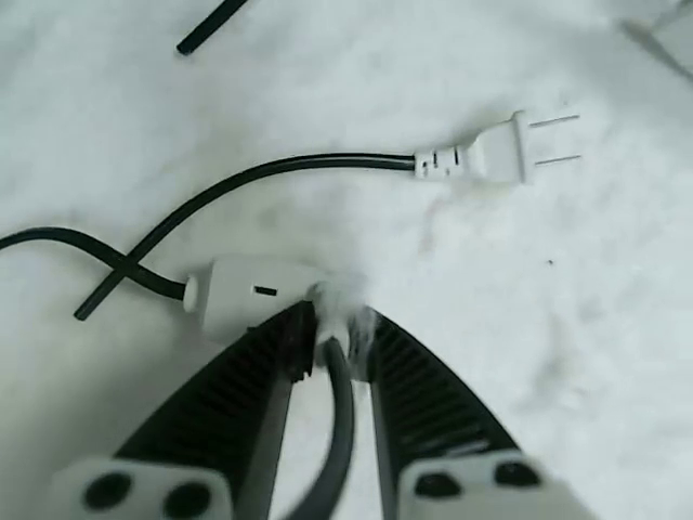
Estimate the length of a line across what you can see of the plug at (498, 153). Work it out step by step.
Physical size ≈ 1.8 cm
Edge pixels: (498, 124), (498, 182)
Size in the image = 182 - 124 = 58 px
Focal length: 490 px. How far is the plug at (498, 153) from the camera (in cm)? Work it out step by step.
Distance = focal length * physical size / size in the image = 490 * 1.8 / 58 = 15.2 cm
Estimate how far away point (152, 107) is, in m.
0.17
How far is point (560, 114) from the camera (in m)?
0.16
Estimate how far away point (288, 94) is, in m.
0.17
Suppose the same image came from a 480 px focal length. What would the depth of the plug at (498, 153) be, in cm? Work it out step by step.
Distance = focal length * physical size / size in the image = 480 * 1.8 / 58 = 14.9 cm
